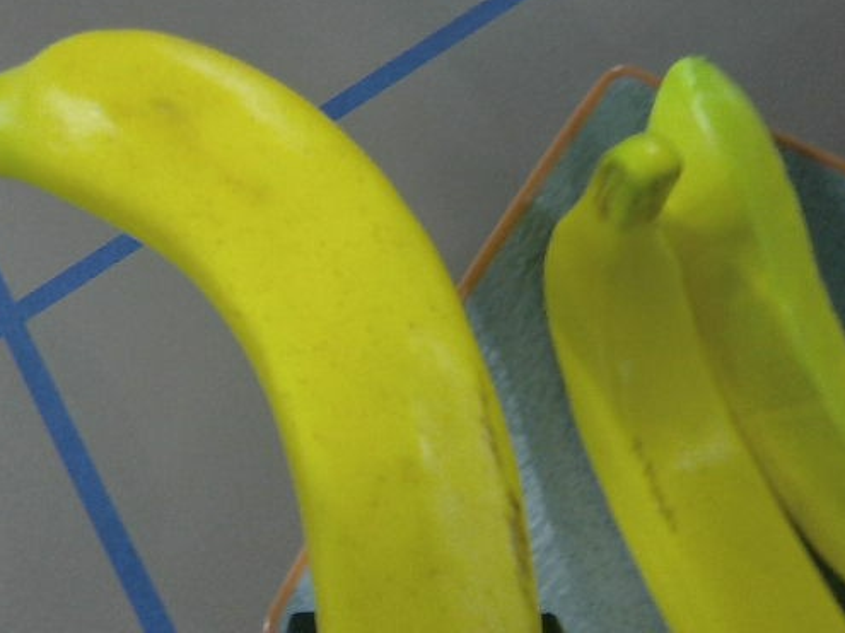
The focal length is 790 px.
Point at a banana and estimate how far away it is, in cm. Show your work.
Location: (147, 128)
Opposite edges: (18, 67), (535, 585)
Size in the image = √((535 − 18)² + (585 − 67)²) = 732 px
True size ≈ 12.3 cm
Depth = focal length × true size / size in the image = 790 × 12.3 / 732 = 13.3 cm
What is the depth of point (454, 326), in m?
0.121
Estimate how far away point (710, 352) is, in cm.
21.2
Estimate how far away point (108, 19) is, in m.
0.366
